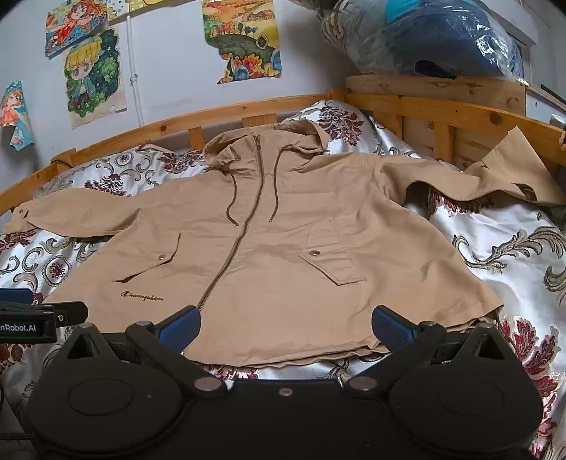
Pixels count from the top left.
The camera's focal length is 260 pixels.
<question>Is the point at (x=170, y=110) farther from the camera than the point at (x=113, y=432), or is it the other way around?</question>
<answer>the point at (x=170, y=110)</answer>
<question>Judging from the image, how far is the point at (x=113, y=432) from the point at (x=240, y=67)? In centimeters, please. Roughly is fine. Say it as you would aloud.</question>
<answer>ninety-one centimetres</answer>
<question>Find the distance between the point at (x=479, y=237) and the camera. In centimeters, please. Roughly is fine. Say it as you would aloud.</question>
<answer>twenty-four centimetres</answer>
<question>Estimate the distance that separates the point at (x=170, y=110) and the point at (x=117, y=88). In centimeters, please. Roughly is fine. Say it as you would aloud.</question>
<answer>twenty-three centimetres</answer>
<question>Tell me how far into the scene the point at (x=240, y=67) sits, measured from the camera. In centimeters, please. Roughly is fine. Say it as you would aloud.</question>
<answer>sixty-nine centimetres</answer>
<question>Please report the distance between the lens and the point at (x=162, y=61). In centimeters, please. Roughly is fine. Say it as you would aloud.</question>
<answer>sixty-five centimetres</answer>
